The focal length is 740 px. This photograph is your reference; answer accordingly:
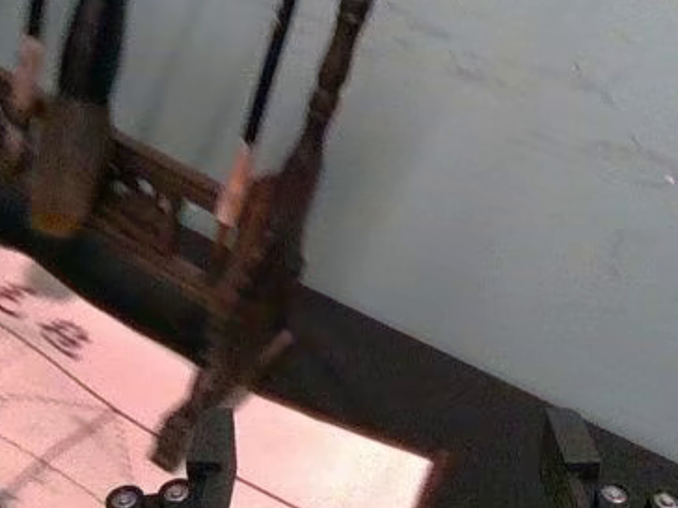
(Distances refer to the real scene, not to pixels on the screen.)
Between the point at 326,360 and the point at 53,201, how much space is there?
0.17 m

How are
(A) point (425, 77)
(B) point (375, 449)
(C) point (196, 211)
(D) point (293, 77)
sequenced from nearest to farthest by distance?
1. (B) point (375, 449)
2. (A) point (425, 77)
3. (D) point (293, 77)
4. (C) point (196, 211)

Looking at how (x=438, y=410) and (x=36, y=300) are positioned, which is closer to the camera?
(x=36, y=300)

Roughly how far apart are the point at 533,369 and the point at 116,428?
0.24m

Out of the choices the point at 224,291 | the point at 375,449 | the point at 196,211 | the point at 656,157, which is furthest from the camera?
the point at 196,211

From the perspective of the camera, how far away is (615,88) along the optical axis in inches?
14.51

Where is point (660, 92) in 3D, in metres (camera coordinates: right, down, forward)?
(0.163, -0.082, 0.362)

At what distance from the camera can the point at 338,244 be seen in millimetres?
451

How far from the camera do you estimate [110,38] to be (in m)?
0.30

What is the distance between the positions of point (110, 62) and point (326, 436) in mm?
196

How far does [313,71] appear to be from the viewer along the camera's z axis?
0.42m

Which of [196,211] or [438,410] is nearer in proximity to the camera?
[438,410]

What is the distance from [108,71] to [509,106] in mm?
207

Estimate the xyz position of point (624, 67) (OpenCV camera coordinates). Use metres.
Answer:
(0.146, -0.095, 0.364)

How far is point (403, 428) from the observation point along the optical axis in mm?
381

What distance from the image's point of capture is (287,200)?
30.1 cm

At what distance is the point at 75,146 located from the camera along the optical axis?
12.36 inches

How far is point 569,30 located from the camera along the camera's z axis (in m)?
0.37

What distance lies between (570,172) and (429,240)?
0.296 feet

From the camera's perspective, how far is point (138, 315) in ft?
1.29

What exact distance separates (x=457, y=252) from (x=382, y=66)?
0.379 feet

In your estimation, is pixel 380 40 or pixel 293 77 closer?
pixel 380 40

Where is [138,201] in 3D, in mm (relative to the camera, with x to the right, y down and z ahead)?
(-94, -25, 345)
